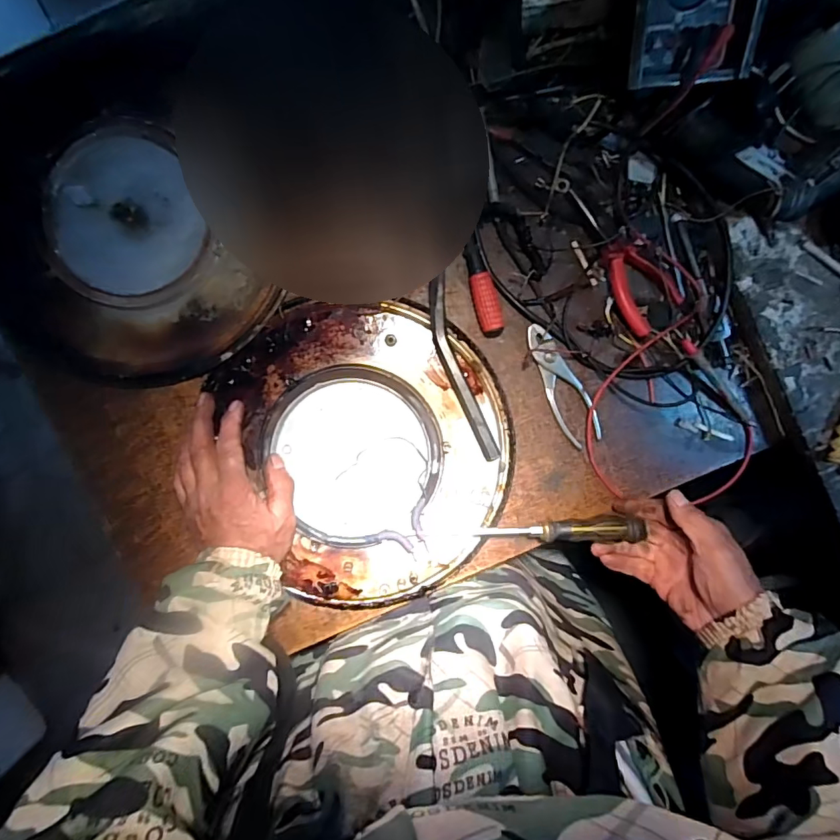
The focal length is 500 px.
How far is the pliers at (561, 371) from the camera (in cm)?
48.6
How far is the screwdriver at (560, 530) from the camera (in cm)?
48.1
